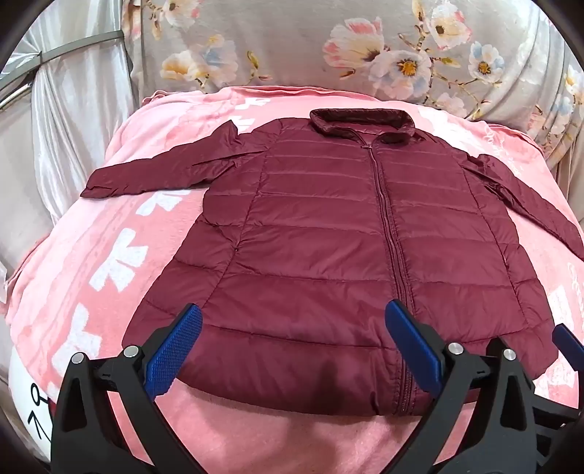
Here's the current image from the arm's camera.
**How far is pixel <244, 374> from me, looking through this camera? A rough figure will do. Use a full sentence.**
Pixel <244, 374> appears at a camera distance of 140 millimeters.

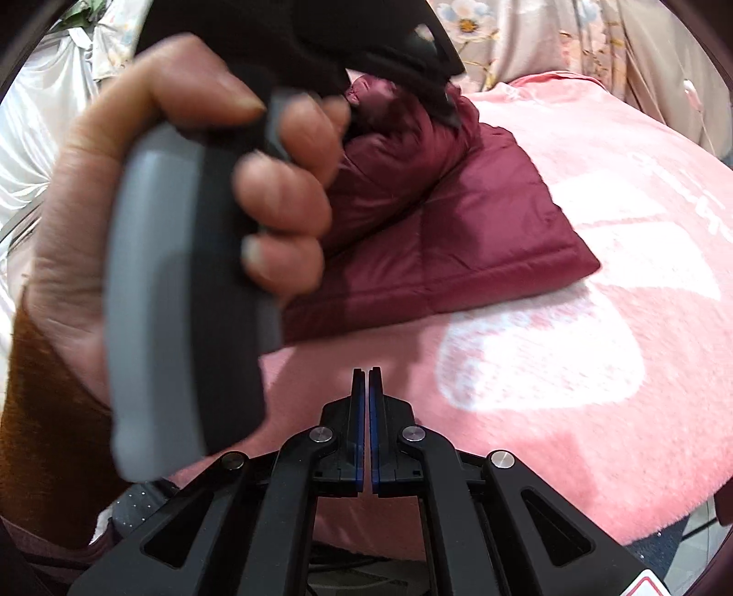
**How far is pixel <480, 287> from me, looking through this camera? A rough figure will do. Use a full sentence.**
Pixel <480, 287> appears at a camera distance of 147 millimeters.

